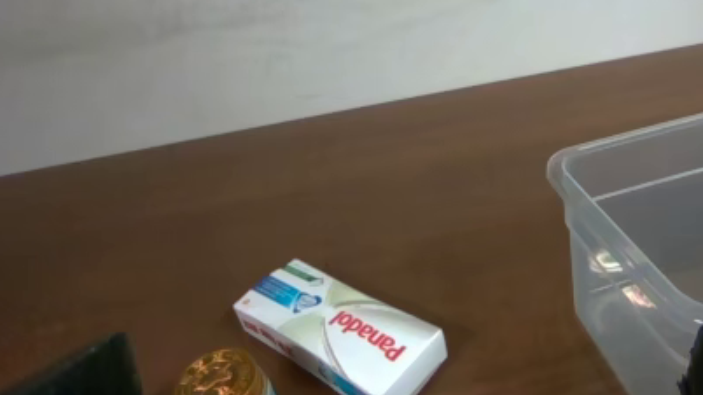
Question: Compare point [520, 156] with point [111, 182]: which one is closer to the camera? Format: JSON
Answer: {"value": "point [520, 156]"}

Question: Give the depth of point [476, 133] relative to the camera. Give it in inches. Format: JSON
Answer: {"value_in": 20.5}

Question: Where along the depth axis is point [452, 97], counting from the camera in inches? Format: JSON
Answer: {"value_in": 23.6}

Question: Point [438, 306]: more than 7 inches from the lens or not? Format: JSON
Answer: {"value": true}

